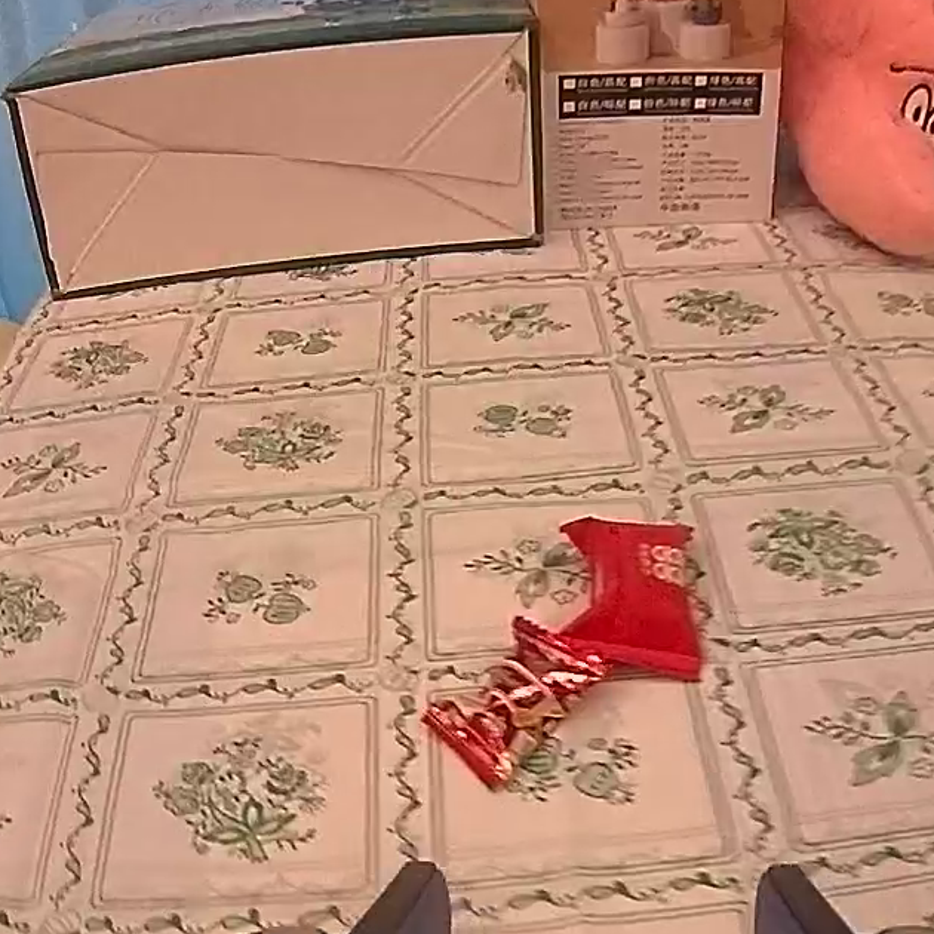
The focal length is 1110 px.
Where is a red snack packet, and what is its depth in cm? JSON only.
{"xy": [639, 621], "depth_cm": 35.1}
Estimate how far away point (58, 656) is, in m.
0.355
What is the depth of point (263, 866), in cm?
30.0
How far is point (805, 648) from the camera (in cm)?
36.5
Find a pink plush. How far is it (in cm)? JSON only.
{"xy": [878, 31], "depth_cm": 54.9}
